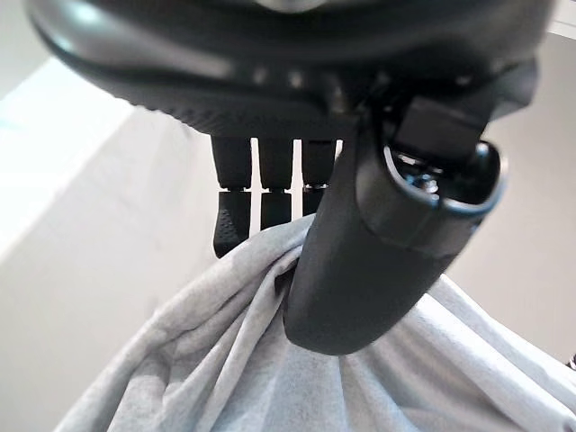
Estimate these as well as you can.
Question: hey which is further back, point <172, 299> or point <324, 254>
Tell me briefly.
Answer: Point <172, 299> is more distant.

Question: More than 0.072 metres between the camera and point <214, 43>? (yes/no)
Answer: no

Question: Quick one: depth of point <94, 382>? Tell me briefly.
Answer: Maybe 0.103 metres.

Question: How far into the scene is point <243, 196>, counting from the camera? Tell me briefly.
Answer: 0.129 metres.

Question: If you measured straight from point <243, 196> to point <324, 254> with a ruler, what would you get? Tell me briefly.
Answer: ~0.073 metres

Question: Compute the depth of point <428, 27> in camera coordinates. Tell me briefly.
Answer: It's roughly 0.041 metres from the lens.

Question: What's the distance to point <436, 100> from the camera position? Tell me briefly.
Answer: About 0.048 metres from the camera.

